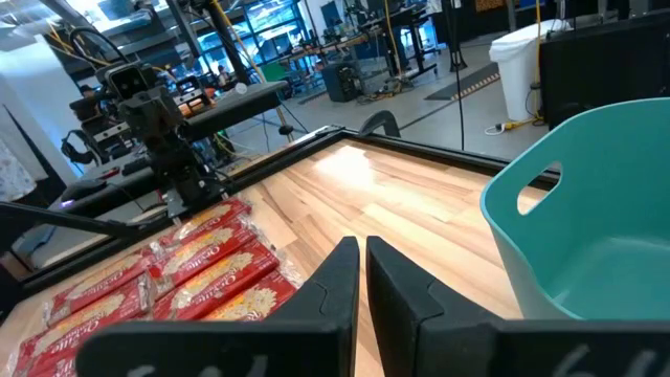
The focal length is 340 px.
Query: Going by the picture, should the basket seen at 584,247 be shifted left or right to make it more off-centre?
Result: right
Query: If the left half of the photo were blacked out, could you still see the part of the basket seen at 584,247?
Result: yes
